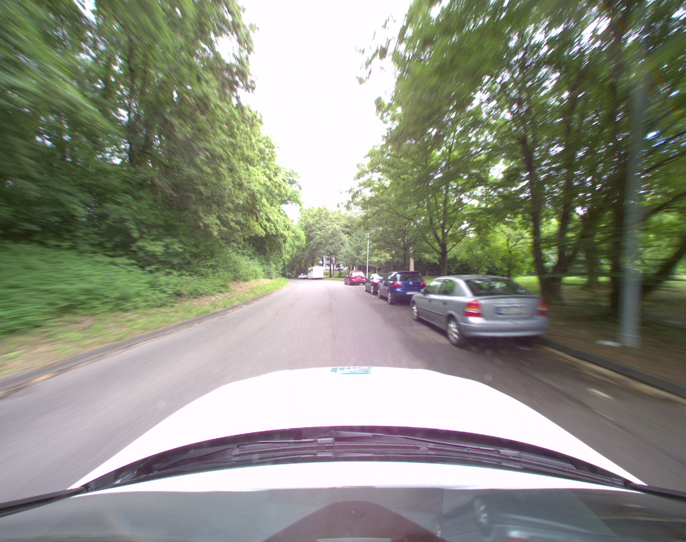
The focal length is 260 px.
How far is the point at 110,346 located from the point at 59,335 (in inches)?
39.2

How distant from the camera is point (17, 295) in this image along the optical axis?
5005 mm

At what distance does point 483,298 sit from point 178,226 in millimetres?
11889

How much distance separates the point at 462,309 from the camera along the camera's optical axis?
4899mm

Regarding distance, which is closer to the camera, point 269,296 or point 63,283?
point 63,283

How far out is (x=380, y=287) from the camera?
1385 cm

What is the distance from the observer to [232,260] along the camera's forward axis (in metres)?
18.5

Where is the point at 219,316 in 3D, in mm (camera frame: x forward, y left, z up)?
(8930, 4486, -1619)

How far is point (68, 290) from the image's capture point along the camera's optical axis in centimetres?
573

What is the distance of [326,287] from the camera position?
2400cm

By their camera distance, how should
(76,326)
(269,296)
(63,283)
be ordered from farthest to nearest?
(269,296), (63,283), (76,326)

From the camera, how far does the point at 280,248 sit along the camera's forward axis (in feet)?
92.4

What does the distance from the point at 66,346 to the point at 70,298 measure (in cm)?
241

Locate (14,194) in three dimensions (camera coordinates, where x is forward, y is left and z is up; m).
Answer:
(6.97, 9.06, 2.02)

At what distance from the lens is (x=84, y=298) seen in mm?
6058

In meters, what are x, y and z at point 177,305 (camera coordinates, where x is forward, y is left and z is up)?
(8.76, 5.80, -1.23)

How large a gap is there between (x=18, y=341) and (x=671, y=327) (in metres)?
12.5

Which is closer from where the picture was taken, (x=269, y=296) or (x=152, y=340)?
(x=152, y=340)

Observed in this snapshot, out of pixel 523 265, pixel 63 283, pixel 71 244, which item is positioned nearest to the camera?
pixel 63 283

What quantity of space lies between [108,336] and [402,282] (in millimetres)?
9475

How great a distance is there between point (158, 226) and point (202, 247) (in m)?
2.98

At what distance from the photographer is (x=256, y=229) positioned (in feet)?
50.8

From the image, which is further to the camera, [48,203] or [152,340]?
[48,203]
